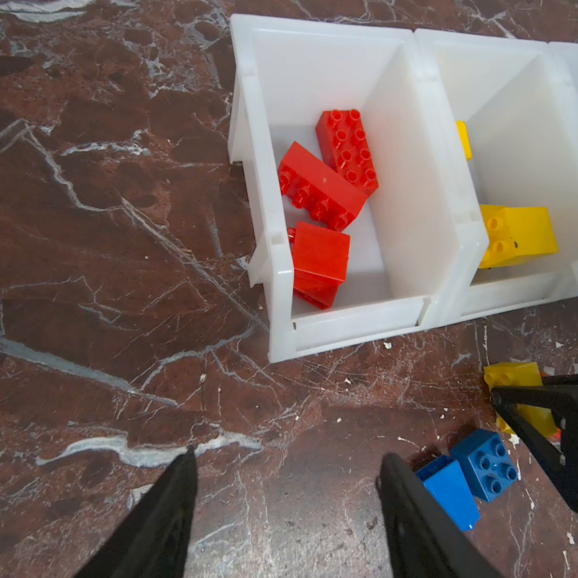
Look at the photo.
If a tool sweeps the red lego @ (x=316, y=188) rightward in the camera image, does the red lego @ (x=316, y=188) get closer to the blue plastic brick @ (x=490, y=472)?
yes

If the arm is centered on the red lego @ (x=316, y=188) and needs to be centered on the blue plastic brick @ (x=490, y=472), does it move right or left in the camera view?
right

